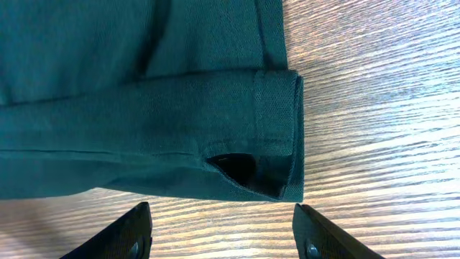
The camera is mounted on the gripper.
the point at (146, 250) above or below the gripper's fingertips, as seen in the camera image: below
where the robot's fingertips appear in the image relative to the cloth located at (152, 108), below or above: below
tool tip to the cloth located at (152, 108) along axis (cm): 6.1
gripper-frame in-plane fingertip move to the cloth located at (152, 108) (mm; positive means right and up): [-46, 24]
